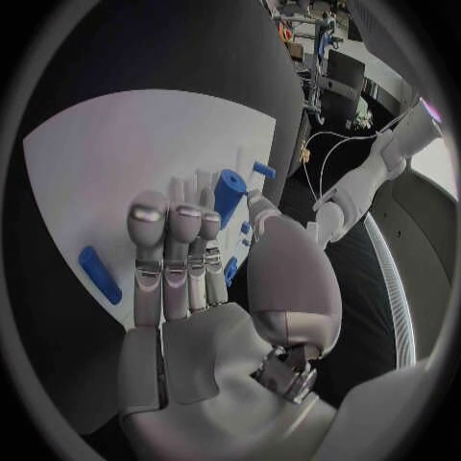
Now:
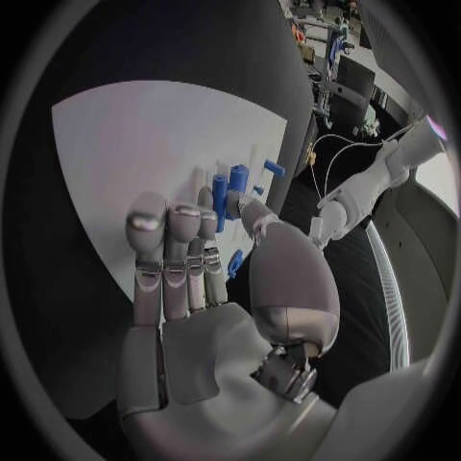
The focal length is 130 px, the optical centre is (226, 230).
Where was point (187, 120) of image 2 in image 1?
[161, 130]
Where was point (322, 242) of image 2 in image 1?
[319, 242]
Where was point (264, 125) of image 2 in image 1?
[251, 126]
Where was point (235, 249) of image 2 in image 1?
[229, 257]
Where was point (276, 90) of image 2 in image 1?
[261, 89]
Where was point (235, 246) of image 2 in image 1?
[229, 254]
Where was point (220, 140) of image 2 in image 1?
[200, 147]
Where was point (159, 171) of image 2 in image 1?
[134, 189]
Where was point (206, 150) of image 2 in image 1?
[186, 159]
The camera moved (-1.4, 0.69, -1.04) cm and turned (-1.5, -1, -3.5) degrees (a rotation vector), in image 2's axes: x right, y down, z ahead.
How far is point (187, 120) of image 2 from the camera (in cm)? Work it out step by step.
In image 1: (161, 130)
Lens distortion: too large to triangulate
Depth ≈ 9.8 cm
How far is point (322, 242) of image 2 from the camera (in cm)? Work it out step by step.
In image 1: (319, 242)
Lens distortion: too large to triangulate
Depth ≈ 30.7 cm
